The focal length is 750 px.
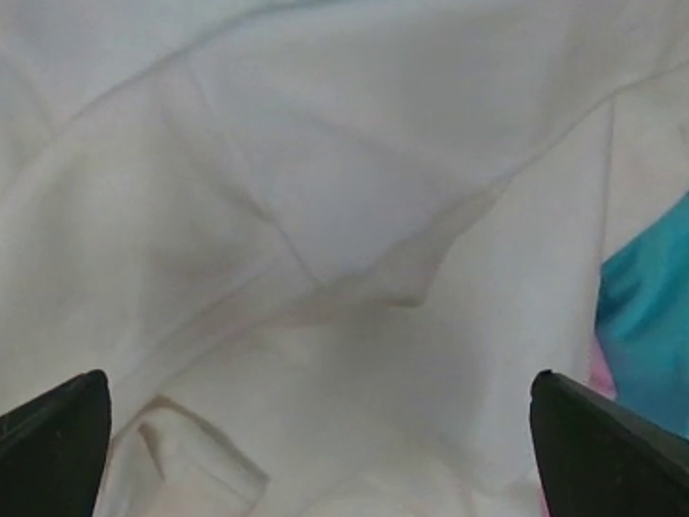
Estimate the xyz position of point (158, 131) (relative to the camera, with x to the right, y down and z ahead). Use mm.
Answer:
(-39, -26, 157)

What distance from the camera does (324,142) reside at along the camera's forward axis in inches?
6.33

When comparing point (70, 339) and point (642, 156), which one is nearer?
point (70, 339)

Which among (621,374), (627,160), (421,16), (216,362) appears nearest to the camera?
(421,16)

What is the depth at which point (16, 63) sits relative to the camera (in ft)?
0.523

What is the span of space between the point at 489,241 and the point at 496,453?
0.053 meters

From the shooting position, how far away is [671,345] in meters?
0.222

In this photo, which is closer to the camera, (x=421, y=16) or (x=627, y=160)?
(x=421, y=16)

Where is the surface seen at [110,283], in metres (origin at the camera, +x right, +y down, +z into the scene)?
(-0.051, 0.005, 0.162)

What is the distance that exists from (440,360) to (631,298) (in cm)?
7.6

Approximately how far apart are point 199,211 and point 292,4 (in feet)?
0.155

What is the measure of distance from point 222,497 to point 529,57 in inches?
5.18

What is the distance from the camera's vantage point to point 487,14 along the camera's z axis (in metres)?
0.161

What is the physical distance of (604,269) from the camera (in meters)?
0.228

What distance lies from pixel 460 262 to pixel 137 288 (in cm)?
7.8

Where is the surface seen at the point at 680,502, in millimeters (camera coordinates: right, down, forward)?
(39, 28, 85)

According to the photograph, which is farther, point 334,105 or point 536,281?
point 536,281

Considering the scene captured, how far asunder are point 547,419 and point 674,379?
0.104m

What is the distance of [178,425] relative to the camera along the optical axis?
184mm

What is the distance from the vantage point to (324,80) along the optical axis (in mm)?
157

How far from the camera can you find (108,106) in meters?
0.156

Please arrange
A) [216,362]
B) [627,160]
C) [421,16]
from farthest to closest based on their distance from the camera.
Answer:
[627,160] → [216,362] → [421,16]

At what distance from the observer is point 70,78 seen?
15.9 centimetres
